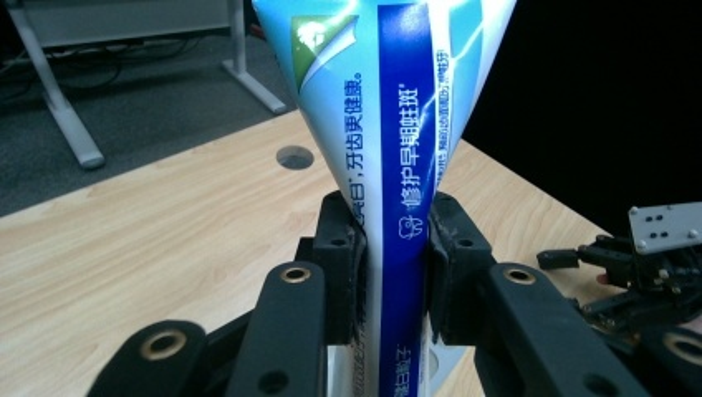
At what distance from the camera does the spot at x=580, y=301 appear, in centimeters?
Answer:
39.1 cm
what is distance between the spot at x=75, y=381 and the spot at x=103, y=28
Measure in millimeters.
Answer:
1463 mm
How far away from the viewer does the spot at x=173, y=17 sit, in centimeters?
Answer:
142.9 cm
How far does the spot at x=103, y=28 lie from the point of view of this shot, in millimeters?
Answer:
1300 mm
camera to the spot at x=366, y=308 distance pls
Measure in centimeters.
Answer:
8.9 cm
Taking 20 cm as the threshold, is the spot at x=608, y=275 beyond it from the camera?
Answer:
yes
